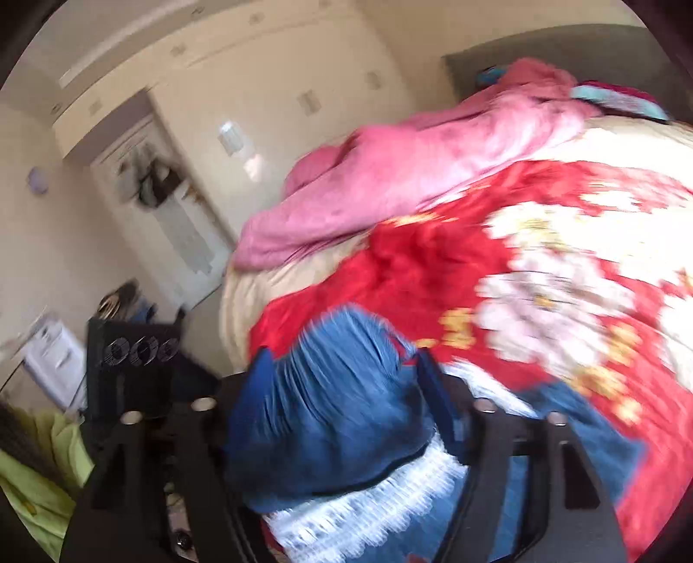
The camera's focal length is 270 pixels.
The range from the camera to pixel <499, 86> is 0.983 m.
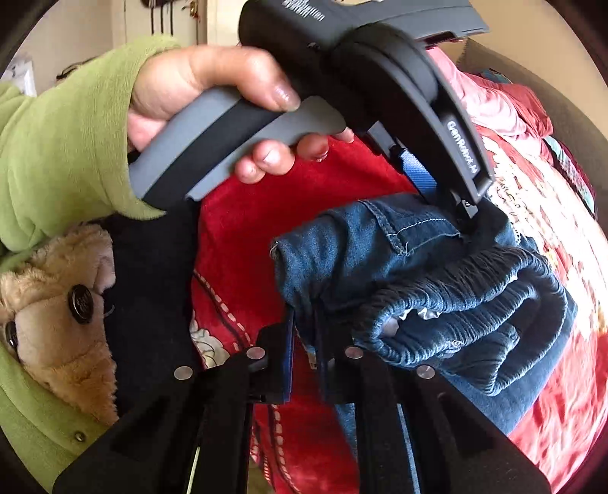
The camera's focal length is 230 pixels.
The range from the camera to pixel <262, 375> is 0.071 m.
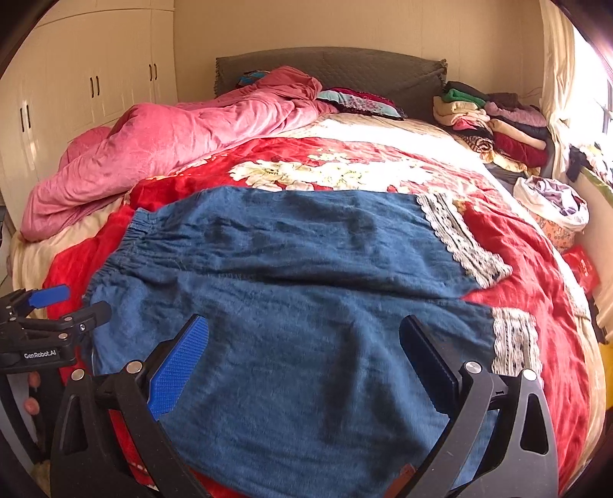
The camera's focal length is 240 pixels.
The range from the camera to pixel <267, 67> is 1.620 m.
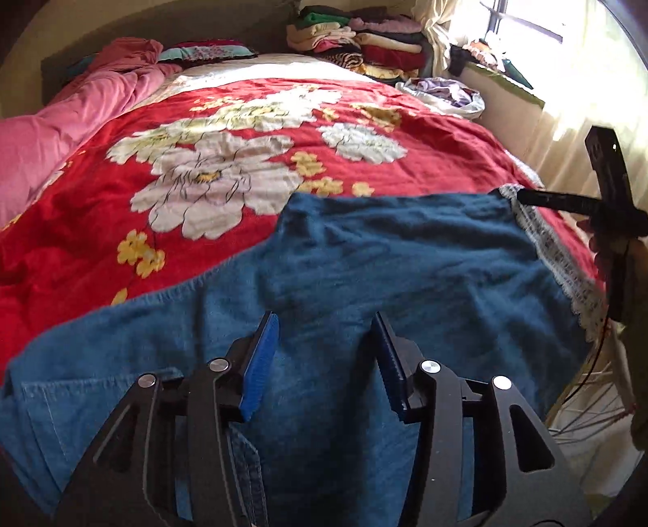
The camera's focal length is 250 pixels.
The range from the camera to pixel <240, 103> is 0.347 m.
